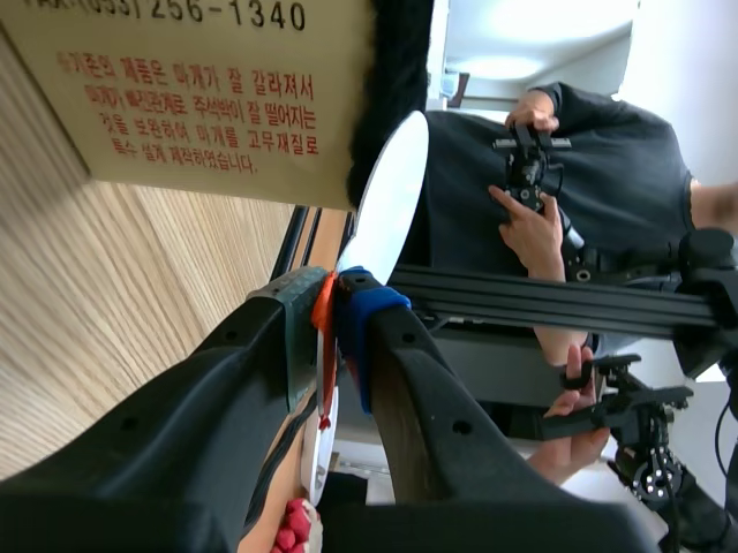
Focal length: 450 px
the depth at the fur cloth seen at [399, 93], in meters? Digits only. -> 0.117
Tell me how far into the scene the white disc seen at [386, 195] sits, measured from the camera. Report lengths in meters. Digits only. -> 0.148
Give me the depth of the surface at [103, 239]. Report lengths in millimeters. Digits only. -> 171
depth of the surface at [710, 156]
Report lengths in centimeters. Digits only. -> 230.3
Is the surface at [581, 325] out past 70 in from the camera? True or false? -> False.
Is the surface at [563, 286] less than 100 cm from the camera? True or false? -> True.
